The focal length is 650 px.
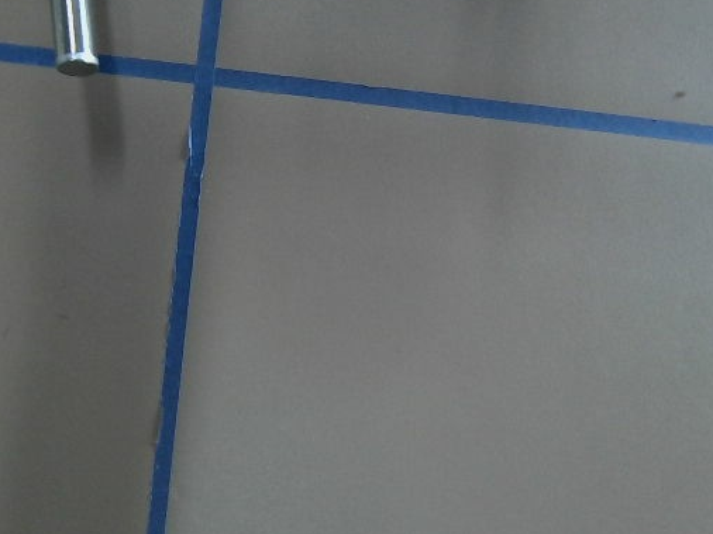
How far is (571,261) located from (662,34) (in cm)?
13.4

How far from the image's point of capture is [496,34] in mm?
357

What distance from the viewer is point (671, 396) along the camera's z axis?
367mm

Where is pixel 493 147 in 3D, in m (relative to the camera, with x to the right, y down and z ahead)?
(0.075, -0.065, 0.359)

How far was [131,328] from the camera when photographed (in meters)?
0.352

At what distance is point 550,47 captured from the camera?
359 mm

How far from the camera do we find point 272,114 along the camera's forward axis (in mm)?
352

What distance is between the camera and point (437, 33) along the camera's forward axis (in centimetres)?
35.6

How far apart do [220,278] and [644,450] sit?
10.00 inches

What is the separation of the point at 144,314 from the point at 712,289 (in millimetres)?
313

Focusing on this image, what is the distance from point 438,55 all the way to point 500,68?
1.36 inches

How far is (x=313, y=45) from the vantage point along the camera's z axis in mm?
352

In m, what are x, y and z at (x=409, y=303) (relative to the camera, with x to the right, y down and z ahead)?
(0.029, 0.020, 0.359)

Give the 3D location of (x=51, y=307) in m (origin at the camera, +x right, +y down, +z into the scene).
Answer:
(-0.166, 0.022, 0.349)

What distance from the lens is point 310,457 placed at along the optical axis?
358 mm

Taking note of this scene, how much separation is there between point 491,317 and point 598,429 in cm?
8.7

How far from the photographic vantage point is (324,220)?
35.5cm

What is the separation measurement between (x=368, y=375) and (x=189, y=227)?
5.00 inches
